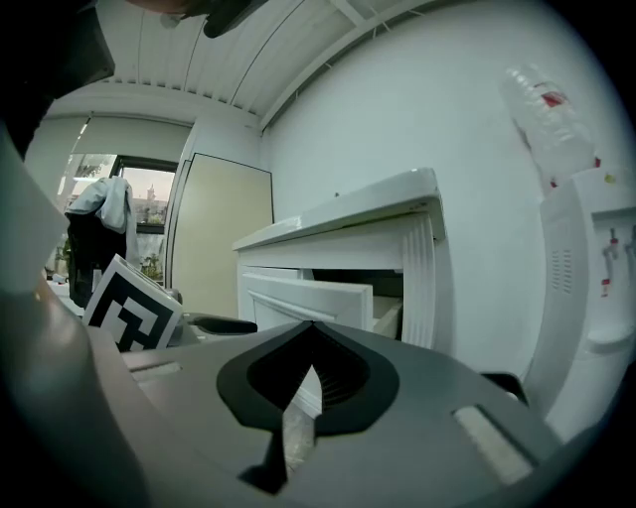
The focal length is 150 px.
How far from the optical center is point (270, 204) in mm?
1566

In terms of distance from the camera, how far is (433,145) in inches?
19.75

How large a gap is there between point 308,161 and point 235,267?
3.603 feet

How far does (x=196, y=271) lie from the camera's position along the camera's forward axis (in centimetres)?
96.2

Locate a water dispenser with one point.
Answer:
(586, 279)

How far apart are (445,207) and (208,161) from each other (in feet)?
6.29

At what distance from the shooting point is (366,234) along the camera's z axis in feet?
0.95

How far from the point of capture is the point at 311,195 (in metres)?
1.12

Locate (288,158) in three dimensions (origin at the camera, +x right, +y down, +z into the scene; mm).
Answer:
(-312, -979, 1405)

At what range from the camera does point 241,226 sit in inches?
51.05

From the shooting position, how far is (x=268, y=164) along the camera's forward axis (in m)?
1.73

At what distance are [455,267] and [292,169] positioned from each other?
1461mm

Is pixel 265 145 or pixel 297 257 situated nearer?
pixel 297 257

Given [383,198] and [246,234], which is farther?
[246,234]

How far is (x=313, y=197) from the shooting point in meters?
1.10

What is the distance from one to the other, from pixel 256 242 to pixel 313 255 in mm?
287

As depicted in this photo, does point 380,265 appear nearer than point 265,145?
Yes

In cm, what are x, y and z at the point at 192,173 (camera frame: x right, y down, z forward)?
(-117.2, -73.2, 105.4)
